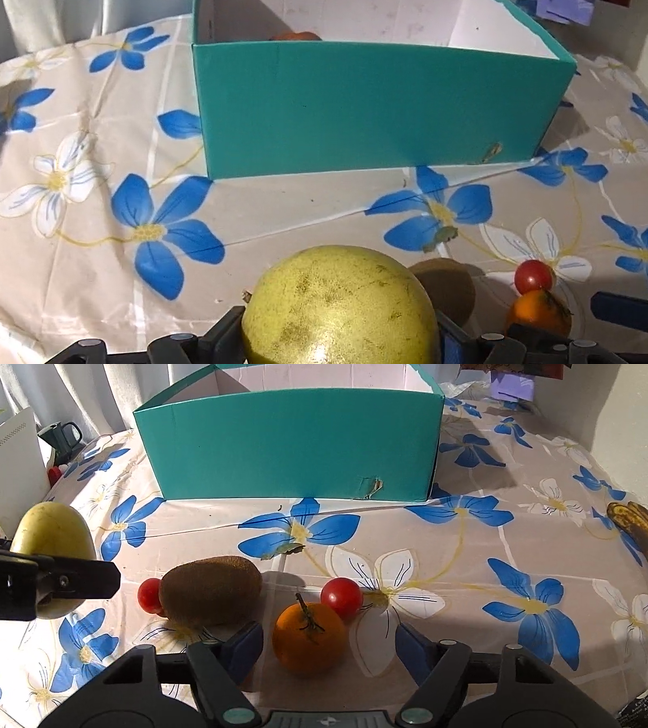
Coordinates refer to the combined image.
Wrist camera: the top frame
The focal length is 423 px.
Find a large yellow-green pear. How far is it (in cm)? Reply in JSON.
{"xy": [341, 336], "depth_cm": 10.3}
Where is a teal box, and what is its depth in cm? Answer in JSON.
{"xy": [379, 108], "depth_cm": 27.8}
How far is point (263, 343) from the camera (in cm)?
11.2
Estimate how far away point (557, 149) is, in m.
0.38
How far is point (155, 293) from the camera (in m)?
0.23
